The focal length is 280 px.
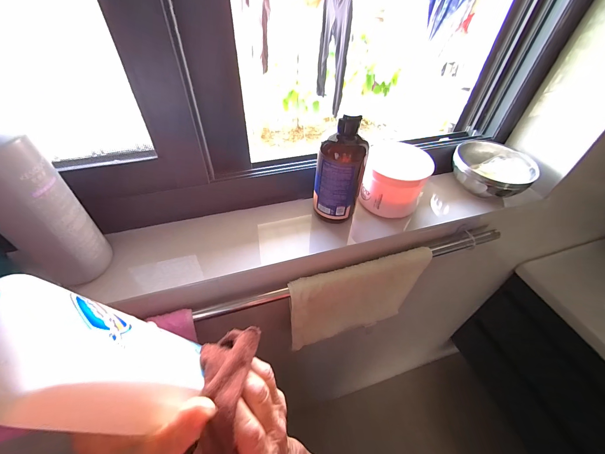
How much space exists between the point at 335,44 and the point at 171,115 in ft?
7.527

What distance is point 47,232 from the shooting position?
0.299m

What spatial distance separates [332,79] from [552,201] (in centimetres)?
219.4

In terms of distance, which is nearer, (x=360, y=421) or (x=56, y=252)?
(x=56, y=252)

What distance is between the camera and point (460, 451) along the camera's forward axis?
1.089m

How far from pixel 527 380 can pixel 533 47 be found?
34.84 inches

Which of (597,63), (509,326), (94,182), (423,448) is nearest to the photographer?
(94,182)

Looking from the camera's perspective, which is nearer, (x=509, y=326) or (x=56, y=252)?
(x=56, y=252)

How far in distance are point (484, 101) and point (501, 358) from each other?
0.799 m

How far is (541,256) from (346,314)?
593 mm

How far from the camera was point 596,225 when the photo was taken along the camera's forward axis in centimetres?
70.7

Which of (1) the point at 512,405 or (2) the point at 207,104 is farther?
(1) the point at 512,405

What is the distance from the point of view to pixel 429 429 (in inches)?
46.70

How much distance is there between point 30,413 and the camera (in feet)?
0.394

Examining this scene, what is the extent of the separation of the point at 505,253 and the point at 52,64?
4.155 ft

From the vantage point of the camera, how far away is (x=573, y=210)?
0.773 m

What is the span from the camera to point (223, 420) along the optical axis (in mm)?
198

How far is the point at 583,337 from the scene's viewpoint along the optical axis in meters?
0.625

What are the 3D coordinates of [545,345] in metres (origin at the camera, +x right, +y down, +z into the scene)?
(0.649, 0.316, 0.742)

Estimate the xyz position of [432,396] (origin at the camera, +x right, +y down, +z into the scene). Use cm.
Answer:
(55.0, 71.6, 118.1)

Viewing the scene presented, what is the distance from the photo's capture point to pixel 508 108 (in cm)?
52.4

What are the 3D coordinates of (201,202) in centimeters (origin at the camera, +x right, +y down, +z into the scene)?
(-17.8, -4.4, 49.1)

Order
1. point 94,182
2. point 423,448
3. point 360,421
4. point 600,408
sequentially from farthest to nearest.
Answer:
point 360,421
point 423,448
point 600,408
point 94,182
